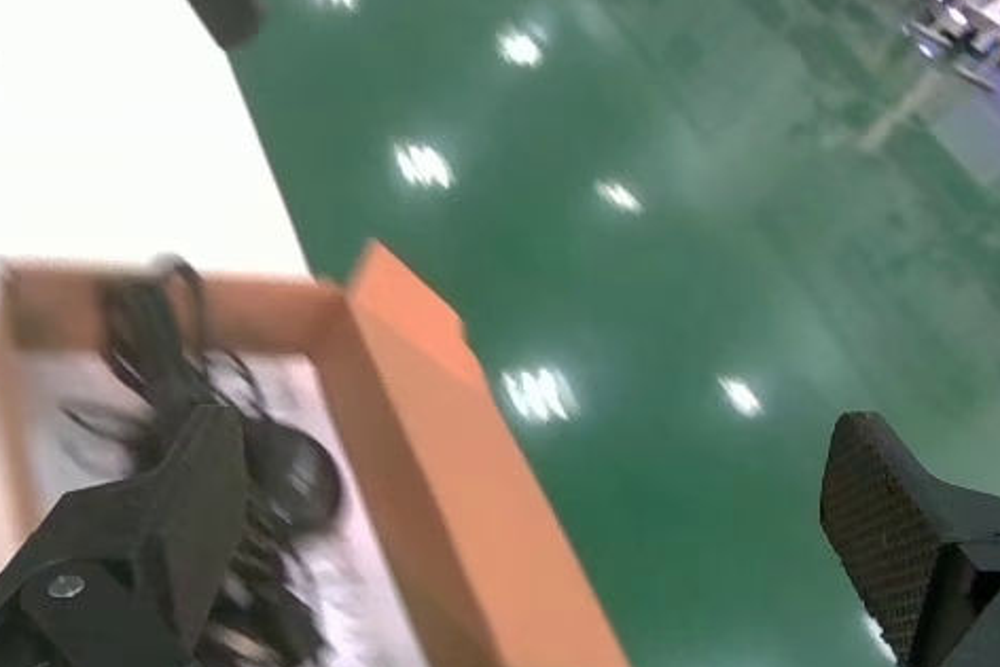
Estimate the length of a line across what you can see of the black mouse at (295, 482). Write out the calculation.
True size ≈ 5.6 cm
Edge pixels: (283, 424), (306, 531)
Size in the image = sqrt((306 - 283)^2 + (531 - 424)^2) = 109 px
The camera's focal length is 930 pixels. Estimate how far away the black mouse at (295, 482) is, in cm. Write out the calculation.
Distance from the camera = focal length * true size / size in the image = 930 * 5.6 / 109 = 47.8 cm
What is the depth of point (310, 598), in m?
0.451
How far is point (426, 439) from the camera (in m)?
0.505
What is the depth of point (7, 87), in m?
0.557
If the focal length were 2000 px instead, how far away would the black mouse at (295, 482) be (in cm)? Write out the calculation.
Distance from the camera = focal length * true size / size in the image = 2000 * 5.6 / 109 = 102.8 cm
